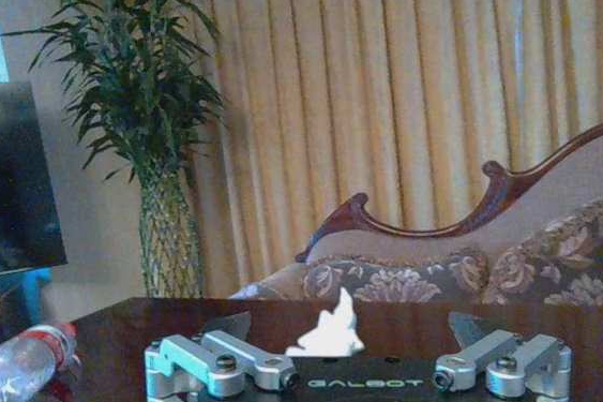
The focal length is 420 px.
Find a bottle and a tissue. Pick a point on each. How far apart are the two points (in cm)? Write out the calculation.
Bottle: pixel (27, 361), depth ≈ 44.0 cm
Tissue: pixel (332, 331), depth ≈ 46.1 cm
Offset across the image ≈ 32.5 cm
Depth offset = 46.1 − 44.0 = 2.1 cm
Total distance = √(offset across the image² + depth offset²) = √(32.5² + 2.1²) = 32.6 cm
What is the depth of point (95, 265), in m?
2.652
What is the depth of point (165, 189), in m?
2.109
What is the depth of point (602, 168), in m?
1.454
